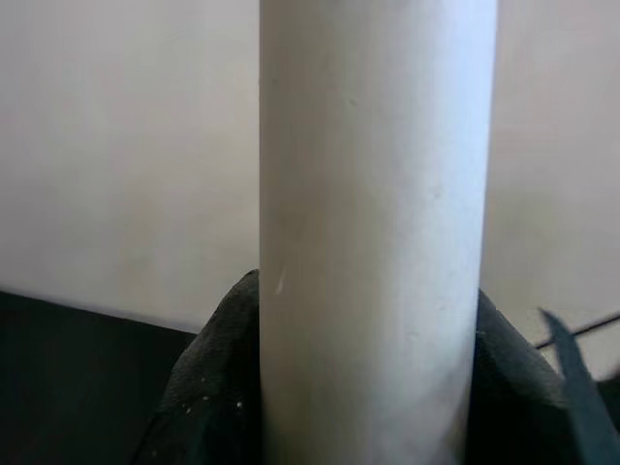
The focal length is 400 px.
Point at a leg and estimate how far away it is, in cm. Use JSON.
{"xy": [373, 232], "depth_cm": 5.5}
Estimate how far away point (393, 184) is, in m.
0.06
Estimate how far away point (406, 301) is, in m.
0.06
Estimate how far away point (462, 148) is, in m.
0.06
